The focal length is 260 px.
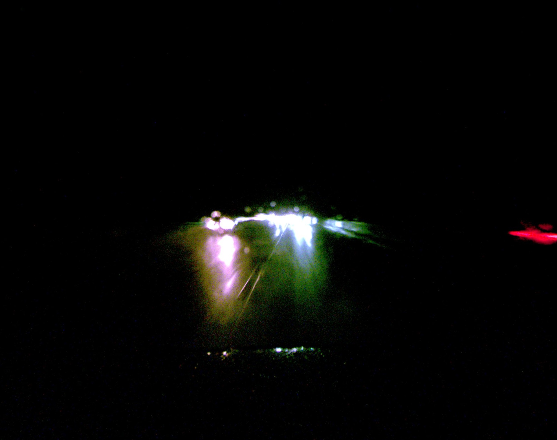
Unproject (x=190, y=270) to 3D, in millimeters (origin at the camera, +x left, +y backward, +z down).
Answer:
(2730, -8116, 1573)

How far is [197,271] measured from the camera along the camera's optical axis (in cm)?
805

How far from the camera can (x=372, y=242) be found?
12.7m

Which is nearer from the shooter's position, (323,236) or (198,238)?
(323,236)

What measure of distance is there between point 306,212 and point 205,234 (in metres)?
21.2

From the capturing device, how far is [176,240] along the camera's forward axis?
61.7 feet

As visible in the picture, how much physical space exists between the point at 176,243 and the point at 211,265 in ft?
27.8

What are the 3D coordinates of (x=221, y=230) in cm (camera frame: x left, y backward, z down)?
(523, -2384, 98)

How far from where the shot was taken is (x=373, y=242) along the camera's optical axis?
1252cm

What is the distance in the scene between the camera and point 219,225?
2388 centimetres

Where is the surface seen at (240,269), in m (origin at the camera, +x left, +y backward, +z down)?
(1.17, -7.94, 1.52)

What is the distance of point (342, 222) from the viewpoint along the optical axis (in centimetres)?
2185

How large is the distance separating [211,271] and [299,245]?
20.5ft

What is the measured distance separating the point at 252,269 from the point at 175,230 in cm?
2102

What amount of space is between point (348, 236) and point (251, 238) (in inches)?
260

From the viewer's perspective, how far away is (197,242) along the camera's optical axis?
16619 mm

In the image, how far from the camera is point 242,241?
53.2ft

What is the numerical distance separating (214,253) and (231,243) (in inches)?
139

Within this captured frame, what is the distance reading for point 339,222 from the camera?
2303cm
